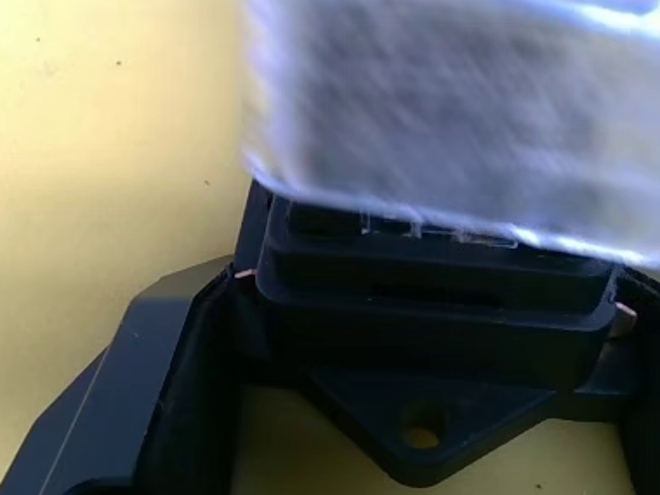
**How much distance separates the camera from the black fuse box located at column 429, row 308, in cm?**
Somewhere near 7.2 cm.

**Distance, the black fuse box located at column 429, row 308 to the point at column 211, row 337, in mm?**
Just about 24 mm.

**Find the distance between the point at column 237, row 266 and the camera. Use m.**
It's about 0.084 m away.

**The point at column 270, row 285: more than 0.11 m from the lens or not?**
no

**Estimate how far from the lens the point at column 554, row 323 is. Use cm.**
Estimated at 7.1 cm.

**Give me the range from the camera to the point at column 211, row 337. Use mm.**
75 mm from the camera.

